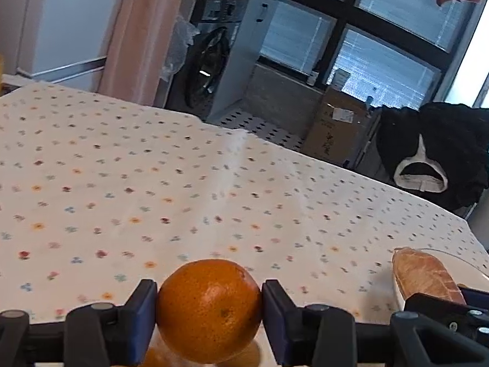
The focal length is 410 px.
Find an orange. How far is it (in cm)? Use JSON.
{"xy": [208, 314], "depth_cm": 12.9}
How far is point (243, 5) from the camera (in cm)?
196.5
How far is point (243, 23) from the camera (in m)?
2.122
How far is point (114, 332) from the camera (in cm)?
10.2
